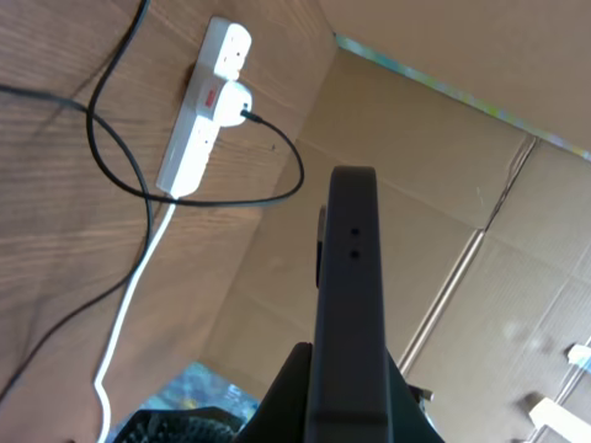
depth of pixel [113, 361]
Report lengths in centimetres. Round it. Somewhere near 60 cm.
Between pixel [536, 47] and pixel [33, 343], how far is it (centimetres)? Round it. I get 64 cm.
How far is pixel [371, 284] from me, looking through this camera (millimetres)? Roughly 84 mm from the viewpoint.
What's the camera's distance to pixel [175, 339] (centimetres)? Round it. 79 cm.
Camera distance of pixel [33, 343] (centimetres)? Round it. I'd estimate 43 cm.
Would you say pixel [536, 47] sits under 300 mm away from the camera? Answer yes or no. No
